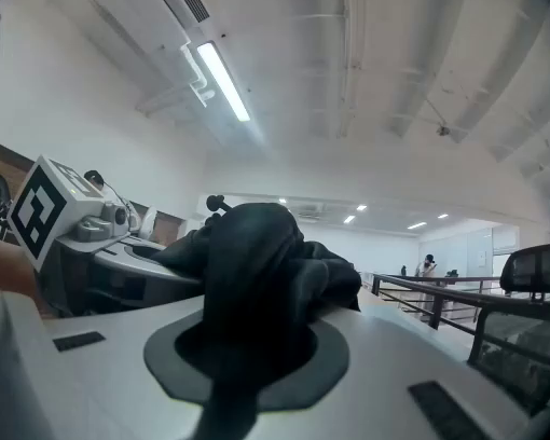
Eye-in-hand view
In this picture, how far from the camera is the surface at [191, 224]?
~3.26 m

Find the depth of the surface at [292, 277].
~0.09 m

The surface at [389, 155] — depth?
~2.73 m

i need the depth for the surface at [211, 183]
~3.37 m

